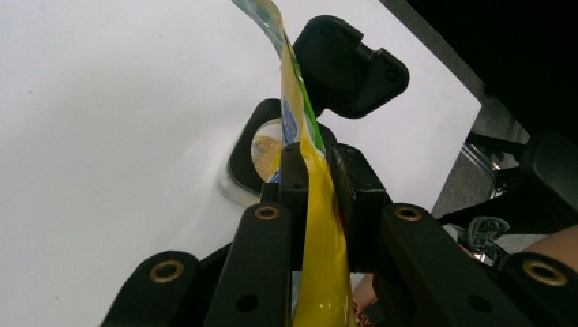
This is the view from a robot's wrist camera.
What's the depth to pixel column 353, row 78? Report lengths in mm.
195 millimeters.
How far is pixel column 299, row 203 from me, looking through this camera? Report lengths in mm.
84 millimeters.
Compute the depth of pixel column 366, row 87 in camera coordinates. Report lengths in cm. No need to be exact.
20 centimeters.
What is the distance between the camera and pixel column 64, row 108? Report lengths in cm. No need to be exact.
25 centimeters.
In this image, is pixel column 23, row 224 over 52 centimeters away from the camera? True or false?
False.
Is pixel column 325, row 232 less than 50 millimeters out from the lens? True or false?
False.
